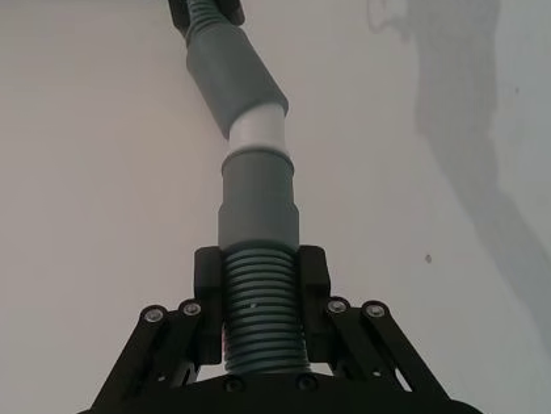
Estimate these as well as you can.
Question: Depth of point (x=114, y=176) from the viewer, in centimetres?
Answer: 61.1

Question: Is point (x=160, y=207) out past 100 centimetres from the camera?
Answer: no

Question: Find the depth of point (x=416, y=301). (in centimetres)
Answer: 30.3

